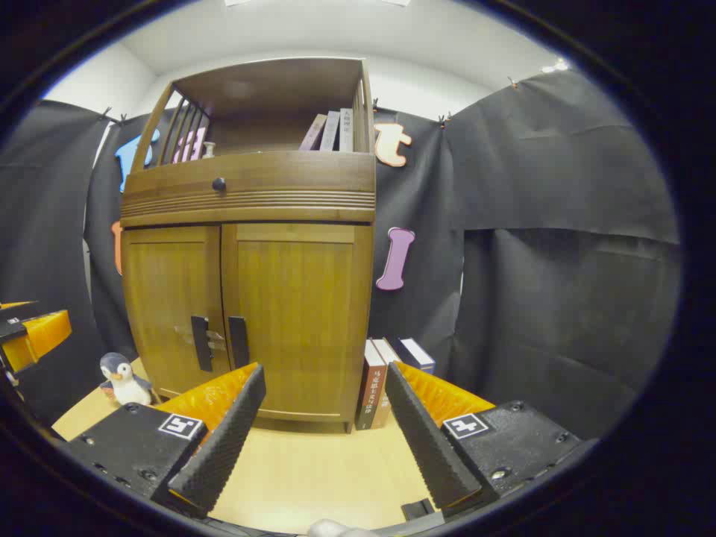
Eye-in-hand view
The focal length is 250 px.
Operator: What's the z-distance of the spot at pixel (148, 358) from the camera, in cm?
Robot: 34.8 centimeters
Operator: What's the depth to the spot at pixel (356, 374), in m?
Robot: 0.422 meters
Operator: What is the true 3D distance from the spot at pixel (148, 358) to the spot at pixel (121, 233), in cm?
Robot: 33.1 centimeters
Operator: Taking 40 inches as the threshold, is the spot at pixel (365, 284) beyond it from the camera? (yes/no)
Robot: No
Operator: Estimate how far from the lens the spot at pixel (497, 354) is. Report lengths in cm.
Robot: 72.7 centimeters
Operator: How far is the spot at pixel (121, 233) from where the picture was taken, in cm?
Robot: 30.7 centimeters
